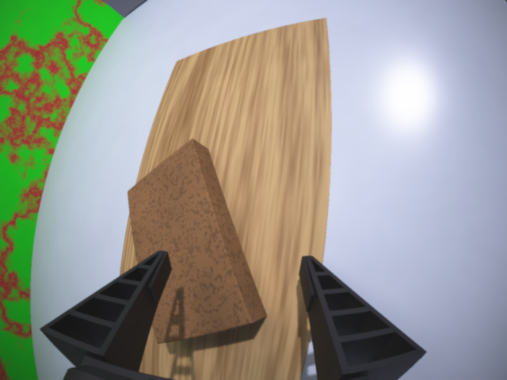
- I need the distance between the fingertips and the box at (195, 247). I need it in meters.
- Roughly 0.037 meters
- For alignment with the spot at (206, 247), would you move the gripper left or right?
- Left
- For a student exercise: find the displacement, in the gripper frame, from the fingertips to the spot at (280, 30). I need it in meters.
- Right by 0.038 meters / up by 0.157 meters / forward by 0.157 meters
